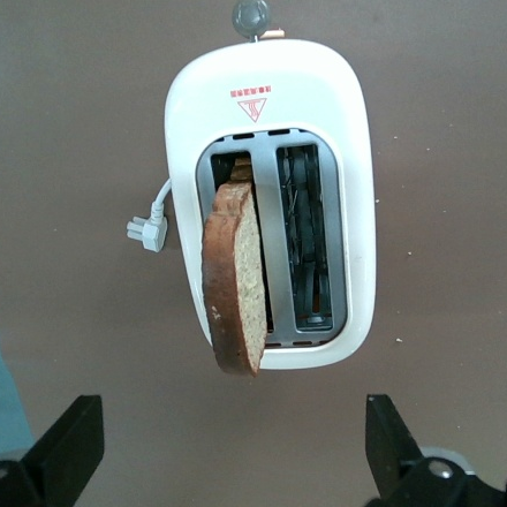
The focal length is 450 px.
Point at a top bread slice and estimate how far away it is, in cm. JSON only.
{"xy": [233, 287], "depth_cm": 22.6}
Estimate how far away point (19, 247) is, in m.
0.500
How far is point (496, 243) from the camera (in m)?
0.438
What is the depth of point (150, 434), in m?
0.569
